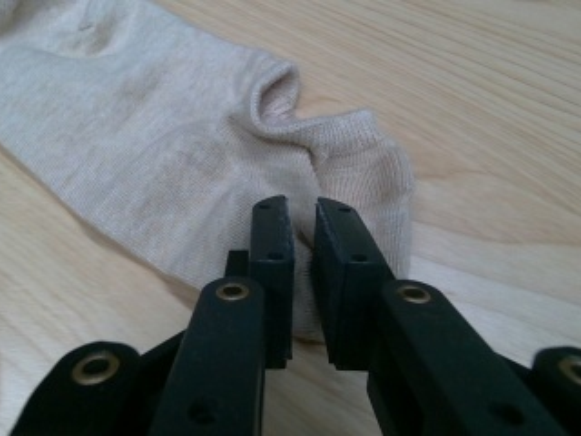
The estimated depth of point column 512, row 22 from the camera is 16 cm.
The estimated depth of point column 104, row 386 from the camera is 5 cm.
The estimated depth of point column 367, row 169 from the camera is 11 cm.
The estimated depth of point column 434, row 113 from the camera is 14 cm.
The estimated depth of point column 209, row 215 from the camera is 10 cm.
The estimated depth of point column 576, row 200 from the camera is 13 cm.
